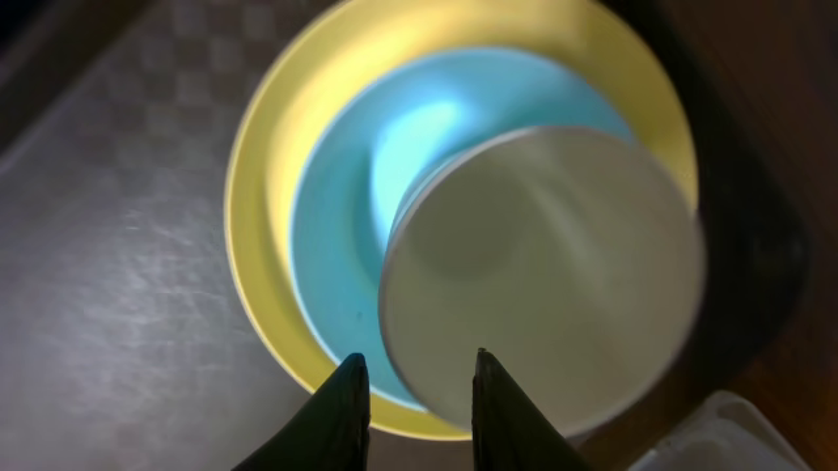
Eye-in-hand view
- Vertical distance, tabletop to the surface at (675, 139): 16 millimeters.
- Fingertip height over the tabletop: 95 millimeters.
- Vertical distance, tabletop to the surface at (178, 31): 0 millimeters.
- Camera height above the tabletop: 181 millimeters.
